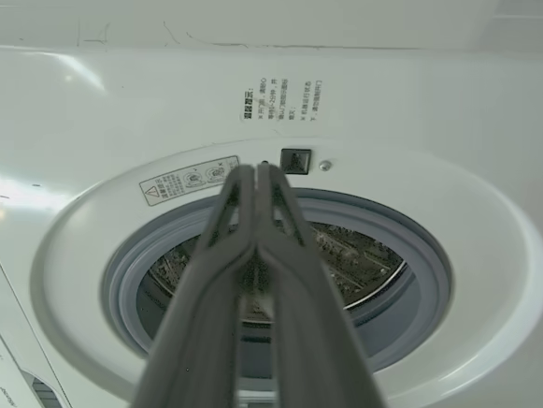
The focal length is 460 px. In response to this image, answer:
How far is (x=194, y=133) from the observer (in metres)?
0.292

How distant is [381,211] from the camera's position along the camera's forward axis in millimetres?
383

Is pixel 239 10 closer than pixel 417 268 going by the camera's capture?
Yes

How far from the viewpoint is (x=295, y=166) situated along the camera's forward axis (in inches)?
13.38

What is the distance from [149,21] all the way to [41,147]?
111mm

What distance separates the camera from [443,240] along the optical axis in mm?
411

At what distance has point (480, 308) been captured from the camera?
489 mm

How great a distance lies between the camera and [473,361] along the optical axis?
1.815ft

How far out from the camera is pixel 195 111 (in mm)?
281

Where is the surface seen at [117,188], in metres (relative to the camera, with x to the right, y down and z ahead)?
(-0.118, -0.012, 0.348)

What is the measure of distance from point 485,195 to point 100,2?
31.7 cm

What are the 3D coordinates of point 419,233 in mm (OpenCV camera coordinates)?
(125, 24, 405)

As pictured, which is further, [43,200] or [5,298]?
[5,298]

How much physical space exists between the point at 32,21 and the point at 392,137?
0.778 feet

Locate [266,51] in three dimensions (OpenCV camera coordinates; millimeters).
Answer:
(-3, -87, 255)

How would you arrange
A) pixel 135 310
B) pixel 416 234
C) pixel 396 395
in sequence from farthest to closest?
pixel 396 395
pixel 135 310
pixel 416 234

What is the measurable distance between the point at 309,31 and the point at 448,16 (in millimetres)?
101

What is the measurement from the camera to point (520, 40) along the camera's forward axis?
0.913ft

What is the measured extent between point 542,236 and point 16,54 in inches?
15.70

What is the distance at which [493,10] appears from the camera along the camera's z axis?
0.312 meters

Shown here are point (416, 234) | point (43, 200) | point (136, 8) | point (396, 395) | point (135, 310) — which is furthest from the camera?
point (396, 395)

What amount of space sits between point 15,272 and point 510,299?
46.4 centimetres
